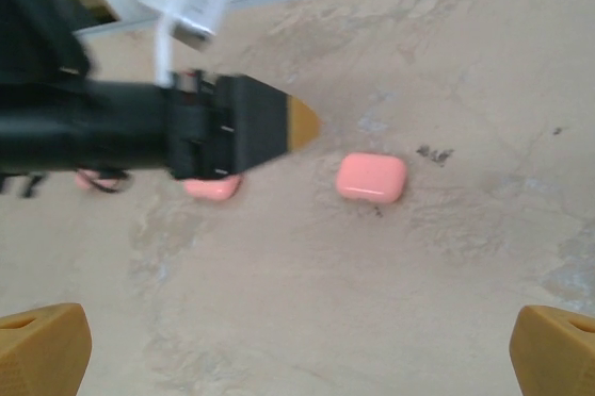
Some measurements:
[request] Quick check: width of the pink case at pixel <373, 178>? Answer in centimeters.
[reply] 4.2
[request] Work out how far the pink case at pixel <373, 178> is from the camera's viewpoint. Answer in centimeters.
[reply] 36.3
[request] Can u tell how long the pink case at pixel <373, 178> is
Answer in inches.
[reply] 2.3
